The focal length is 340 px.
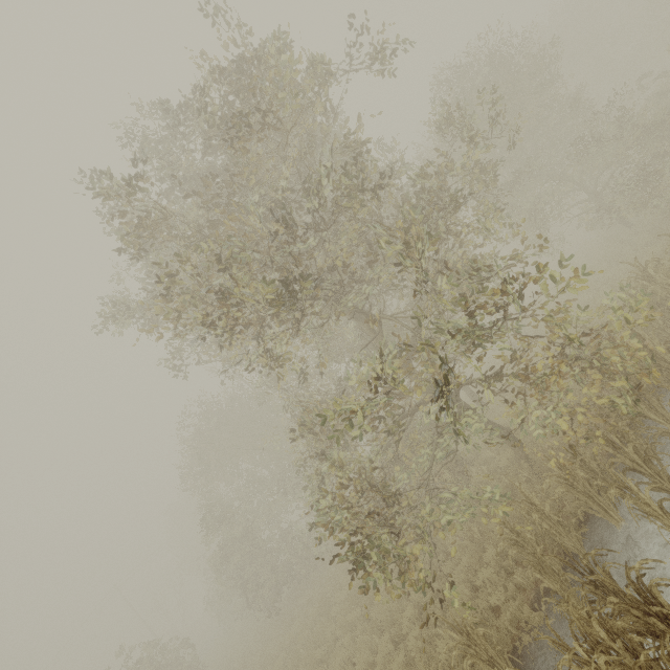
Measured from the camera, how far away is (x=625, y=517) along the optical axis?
6.37 m

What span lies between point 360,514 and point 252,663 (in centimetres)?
1738

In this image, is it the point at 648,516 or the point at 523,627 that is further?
the point at 523,627

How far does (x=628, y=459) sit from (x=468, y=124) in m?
7.97

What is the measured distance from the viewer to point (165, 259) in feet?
33.9

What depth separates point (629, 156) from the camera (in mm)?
13633

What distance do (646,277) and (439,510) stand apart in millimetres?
8266

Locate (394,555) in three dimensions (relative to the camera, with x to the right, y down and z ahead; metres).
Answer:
(1.13, 4.20, 6.38)

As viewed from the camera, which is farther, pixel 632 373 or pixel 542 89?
pixel 542 89

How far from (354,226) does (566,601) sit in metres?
6.43

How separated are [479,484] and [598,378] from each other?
5965 millimetres

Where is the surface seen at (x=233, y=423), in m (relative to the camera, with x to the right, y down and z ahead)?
(-6.47, 5.66, 21.45)

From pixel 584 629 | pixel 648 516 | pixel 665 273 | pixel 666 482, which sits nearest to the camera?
pixel 584 629

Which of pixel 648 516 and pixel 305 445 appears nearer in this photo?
pixel 648 516

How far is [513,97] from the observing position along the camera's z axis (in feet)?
47.4

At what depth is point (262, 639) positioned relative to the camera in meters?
17.9

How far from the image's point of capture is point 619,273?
46.8 feet

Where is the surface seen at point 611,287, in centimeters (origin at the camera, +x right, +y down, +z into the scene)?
(1092, -188, 1321)

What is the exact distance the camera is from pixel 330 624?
1250 cm

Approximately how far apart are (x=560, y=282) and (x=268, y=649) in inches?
799

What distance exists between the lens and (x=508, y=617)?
649 cm

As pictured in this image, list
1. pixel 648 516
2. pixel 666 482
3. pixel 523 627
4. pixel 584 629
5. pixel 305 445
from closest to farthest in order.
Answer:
1. pixel 584 629
2. pixel 648 516
3. pixel 666 482
4. pixel 523 627
5. pixel 305 445

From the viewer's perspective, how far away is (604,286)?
14195 mm
